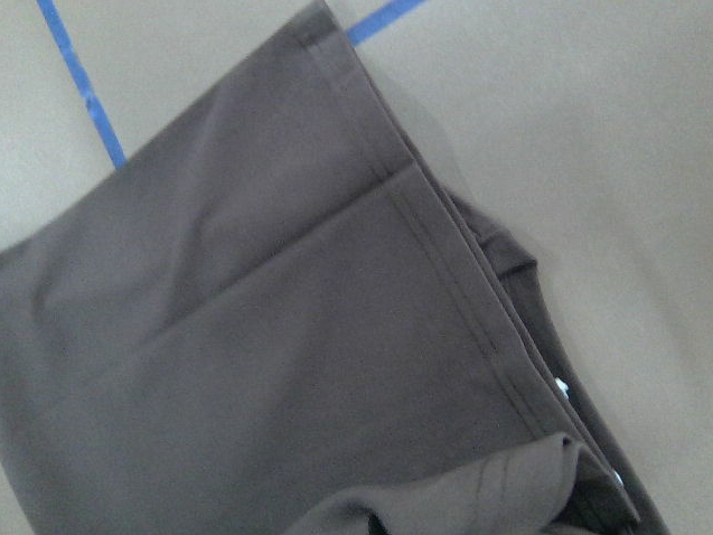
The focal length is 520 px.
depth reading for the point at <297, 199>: 28cm
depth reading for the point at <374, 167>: 27cm
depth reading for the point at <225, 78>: 29cm
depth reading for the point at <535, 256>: 25cm
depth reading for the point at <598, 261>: 25cm
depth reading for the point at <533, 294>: 26cm
